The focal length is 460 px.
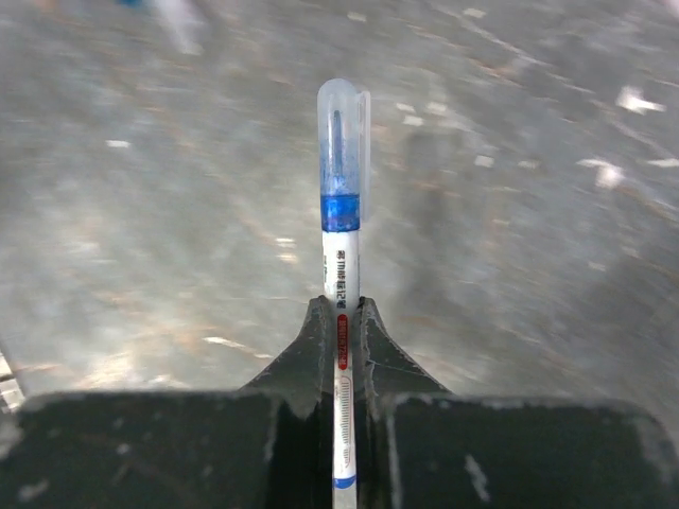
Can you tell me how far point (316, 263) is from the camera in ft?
0.653

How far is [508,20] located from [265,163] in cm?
11.0

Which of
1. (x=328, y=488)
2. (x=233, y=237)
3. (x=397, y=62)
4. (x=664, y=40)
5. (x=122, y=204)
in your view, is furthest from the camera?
(x=122, y=204)

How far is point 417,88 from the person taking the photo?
0.572 ft

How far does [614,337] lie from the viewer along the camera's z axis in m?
0.159

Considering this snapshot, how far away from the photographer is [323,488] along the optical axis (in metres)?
0.065

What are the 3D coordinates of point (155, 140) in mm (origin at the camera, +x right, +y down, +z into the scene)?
(-89, -55, 224)

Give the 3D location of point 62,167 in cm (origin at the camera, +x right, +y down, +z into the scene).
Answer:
(-14.9, -4.7, 25.0)

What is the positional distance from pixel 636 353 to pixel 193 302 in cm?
18.9

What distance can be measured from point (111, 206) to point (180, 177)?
0.047 meters

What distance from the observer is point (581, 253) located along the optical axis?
159 mm

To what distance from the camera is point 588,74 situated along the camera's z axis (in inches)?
6.00

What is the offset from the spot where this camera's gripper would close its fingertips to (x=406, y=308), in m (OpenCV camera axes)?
(0.025, 0.005, 0.037)

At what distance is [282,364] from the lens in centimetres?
9.2

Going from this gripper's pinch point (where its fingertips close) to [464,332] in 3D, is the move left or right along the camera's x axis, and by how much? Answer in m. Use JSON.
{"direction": "right", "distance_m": 0.046}

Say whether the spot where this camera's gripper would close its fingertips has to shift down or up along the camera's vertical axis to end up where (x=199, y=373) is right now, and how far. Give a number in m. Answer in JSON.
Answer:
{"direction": "down", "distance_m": 0.043}

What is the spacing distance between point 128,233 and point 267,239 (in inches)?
3.23

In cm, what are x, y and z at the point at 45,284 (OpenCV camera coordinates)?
(-16.9, 1.7, 26.6)

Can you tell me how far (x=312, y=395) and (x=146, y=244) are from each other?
18.7 centimetres

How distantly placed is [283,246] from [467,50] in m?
0.108

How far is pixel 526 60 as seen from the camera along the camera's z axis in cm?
15.9

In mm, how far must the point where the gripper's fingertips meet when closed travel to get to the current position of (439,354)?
56

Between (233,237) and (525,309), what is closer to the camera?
(525,309)

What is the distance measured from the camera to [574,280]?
161mm

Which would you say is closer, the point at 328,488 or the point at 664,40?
the point at 328,488

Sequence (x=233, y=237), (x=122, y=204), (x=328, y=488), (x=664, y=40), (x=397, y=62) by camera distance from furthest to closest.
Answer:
(x=122, y=204) > (x=233, y=237) > (x=397, y=62) > (x=664, y=40) > (x=328, y=488)

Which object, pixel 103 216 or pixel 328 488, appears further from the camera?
pixel 103 216
